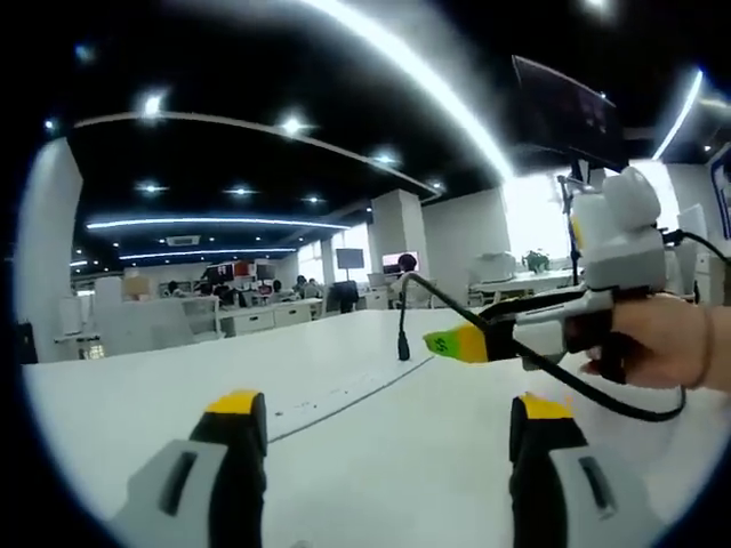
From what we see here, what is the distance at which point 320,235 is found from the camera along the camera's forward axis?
6482 millimetres

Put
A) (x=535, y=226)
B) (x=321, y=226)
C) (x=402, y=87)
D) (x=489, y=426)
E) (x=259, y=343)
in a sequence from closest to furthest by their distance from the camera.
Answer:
(x=489, y=426) → (x=259, y=343) → (x=402, y=87) → (x=535, y=226) → (x=321, y=226)

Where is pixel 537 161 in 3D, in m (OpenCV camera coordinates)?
(2.980, -2.337, 3.528)

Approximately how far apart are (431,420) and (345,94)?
9.859 feet

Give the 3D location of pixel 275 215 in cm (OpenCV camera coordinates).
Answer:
(-258.3, -162.0, 525.3)

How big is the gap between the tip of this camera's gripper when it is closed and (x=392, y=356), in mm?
281

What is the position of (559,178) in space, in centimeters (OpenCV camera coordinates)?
(130.4, -76.9, 131.2)

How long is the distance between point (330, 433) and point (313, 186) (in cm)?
491.8

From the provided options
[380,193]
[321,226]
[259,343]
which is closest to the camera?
[259,343]

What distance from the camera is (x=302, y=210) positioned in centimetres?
540.4

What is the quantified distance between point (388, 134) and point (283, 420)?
11.991 ft

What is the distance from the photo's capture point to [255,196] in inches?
165.04

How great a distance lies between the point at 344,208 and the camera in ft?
18.80

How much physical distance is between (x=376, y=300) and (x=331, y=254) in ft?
11.93

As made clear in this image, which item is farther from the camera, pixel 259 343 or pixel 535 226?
pixel 535 226

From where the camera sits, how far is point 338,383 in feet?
0.98

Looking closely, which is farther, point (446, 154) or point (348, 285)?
point (446, 154)

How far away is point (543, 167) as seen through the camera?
3.63m

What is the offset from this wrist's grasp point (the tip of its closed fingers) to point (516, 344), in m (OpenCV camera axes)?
(0.088, -0.011, 0.009)

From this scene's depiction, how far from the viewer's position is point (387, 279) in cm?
405.3

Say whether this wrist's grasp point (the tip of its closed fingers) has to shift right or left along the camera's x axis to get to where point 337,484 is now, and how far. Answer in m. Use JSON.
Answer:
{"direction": "left", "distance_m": 0.028}

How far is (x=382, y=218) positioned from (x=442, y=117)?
2.58 metres

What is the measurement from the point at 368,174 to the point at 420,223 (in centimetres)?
154.0

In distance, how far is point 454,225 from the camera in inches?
216.90

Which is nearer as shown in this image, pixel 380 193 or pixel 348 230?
pixel 380 193

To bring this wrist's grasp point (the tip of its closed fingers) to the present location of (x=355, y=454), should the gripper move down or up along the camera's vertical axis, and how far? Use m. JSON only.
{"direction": "down", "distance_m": 0.082}

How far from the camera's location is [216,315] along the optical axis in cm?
163.4
